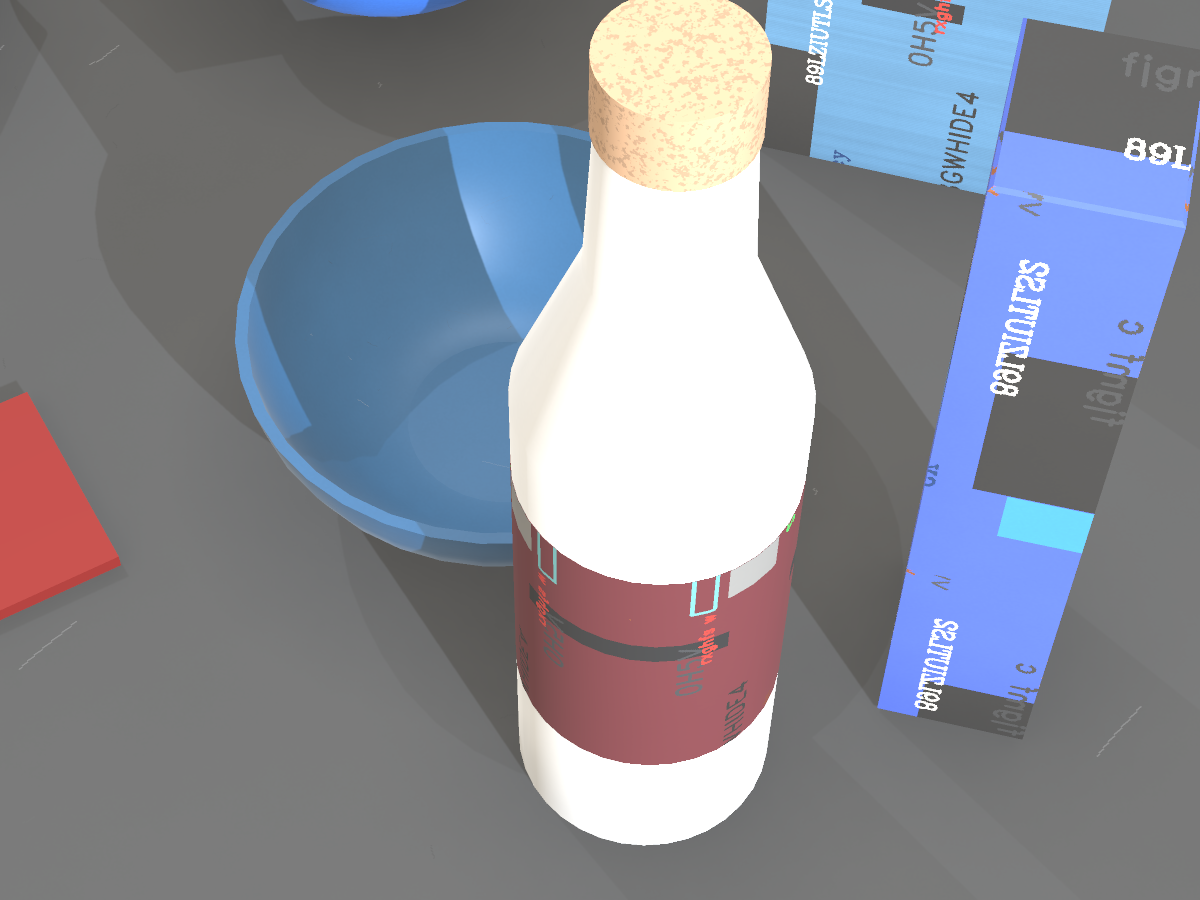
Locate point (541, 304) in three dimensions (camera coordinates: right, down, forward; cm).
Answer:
(-1.6, -3.9, 65.8)

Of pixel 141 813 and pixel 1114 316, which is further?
pixel 141 813

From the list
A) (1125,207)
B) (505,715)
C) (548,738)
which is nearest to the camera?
(1125,207)

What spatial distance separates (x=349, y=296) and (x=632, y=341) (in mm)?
217

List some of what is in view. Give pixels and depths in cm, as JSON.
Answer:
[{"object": "bottle", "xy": [659, 446], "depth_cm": 45.1}]

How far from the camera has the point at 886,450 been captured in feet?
2.098

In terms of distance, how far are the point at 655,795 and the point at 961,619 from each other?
8.0 cm

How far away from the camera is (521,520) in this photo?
494 mm

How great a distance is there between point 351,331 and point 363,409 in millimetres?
22

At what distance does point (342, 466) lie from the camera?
61.8 cm

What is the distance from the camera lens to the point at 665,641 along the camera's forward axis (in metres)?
0.497

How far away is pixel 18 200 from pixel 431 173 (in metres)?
0.125

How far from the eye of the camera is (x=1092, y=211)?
437mm

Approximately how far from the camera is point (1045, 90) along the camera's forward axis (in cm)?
45.3

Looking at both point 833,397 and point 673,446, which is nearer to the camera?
point 673,446

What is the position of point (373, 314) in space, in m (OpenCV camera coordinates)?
(-0.060, -0.036, 0.647)

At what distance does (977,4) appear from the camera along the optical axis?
0.634m

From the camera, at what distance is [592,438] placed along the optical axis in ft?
1.492
